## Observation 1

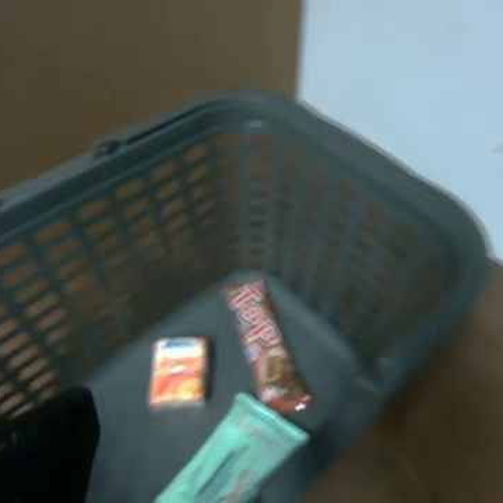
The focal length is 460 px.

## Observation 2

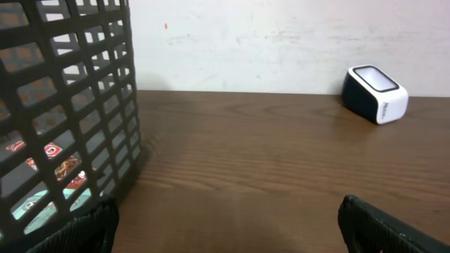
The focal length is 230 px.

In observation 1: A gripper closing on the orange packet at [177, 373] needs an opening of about 6.0cm.
